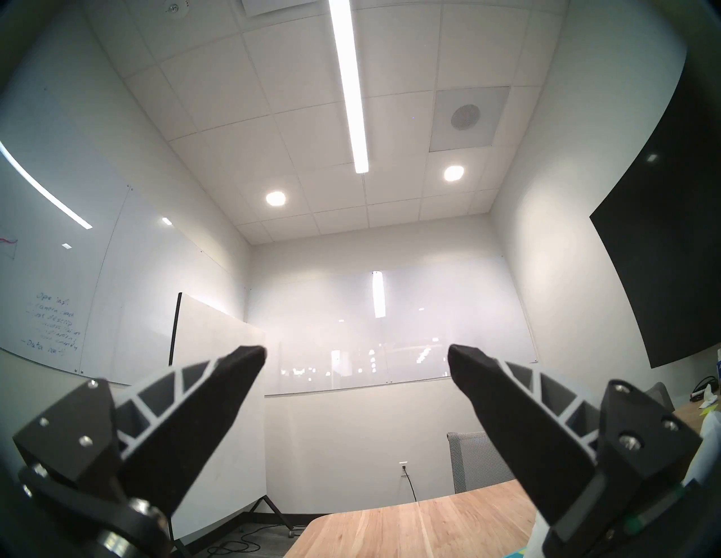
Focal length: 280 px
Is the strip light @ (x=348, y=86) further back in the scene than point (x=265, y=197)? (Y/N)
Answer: N
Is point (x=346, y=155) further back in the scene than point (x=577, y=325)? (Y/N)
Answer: Y
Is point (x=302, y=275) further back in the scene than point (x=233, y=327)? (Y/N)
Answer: Y
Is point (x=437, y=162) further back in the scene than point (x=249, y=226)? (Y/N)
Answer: N
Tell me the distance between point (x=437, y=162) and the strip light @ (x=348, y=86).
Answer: 1.22 m
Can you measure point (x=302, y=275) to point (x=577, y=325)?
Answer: 2.73 m
